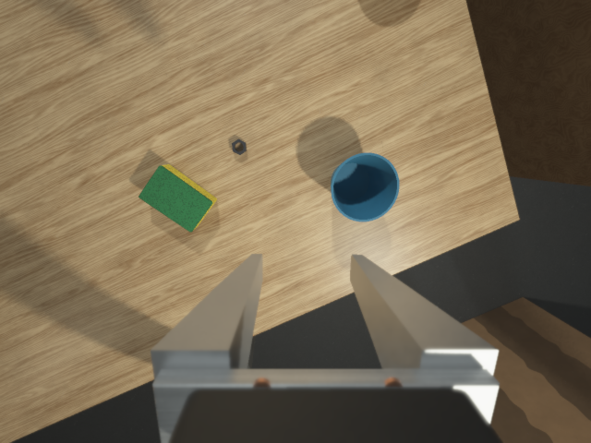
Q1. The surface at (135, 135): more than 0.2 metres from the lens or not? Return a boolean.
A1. True

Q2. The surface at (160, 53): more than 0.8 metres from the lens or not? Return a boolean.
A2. False

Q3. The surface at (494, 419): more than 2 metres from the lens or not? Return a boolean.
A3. False

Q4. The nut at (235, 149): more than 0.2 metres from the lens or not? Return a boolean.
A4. True

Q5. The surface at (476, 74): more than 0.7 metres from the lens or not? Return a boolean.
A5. False

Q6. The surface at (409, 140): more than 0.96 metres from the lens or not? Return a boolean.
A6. False

